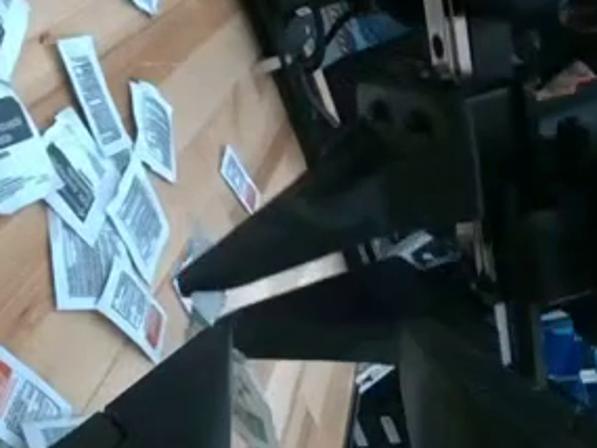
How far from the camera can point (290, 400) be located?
522mm

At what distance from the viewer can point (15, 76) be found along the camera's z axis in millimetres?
308

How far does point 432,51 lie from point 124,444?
0.14m

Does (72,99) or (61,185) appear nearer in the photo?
(61,185)

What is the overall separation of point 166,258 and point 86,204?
0.246ft

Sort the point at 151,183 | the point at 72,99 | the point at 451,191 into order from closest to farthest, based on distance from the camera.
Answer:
the point at 451,191 < the point at 72,99 < the point at 151,183

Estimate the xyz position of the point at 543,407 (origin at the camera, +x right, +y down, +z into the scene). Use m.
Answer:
(0.027, 0.021, 0.077)

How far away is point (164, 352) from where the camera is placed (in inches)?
14.52

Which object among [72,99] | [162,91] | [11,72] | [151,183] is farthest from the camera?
[162,91]

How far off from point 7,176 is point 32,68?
0.218 feet

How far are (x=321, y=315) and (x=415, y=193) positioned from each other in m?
0.04

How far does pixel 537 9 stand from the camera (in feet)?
0.49

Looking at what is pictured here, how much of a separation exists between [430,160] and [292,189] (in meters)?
0.04

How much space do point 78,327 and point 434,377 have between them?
25.1 centimetres

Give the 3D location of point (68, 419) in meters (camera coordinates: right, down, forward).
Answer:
(-0.100, 0.085, 0.286)

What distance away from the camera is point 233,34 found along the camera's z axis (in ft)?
1.93

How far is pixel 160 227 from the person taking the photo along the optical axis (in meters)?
0.39

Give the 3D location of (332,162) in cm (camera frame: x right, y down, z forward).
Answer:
(0.9, -1.7, 18.9)

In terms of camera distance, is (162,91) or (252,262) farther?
(162,91)

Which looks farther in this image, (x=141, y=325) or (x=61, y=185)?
(x=141, y=325)

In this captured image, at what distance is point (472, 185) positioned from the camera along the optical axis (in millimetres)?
158

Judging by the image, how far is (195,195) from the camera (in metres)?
0.45

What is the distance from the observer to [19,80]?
1.020ft
